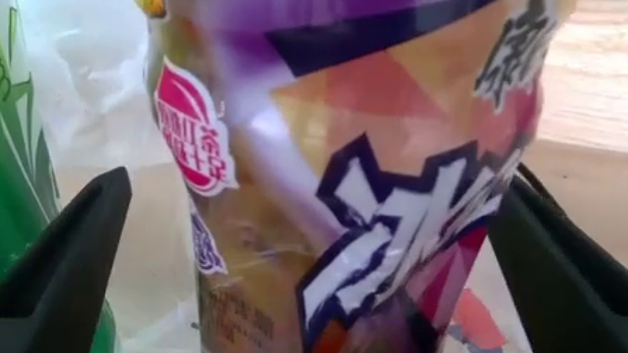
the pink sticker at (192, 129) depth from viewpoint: 5.9 cm.
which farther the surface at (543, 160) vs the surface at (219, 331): The surface at (543, 160).
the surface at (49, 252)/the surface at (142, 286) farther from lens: The surface at (142, 286).
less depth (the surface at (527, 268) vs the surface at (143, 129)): The surface at (527, 268).
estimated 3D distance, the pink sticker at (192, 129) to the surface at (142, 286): 14.9 cm.
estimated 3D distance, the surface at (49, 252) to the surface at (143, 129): 10.5 cm.
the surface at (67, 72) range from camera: 16.5 cm.
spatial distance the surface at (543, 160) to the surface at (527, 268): 25.0 cm.
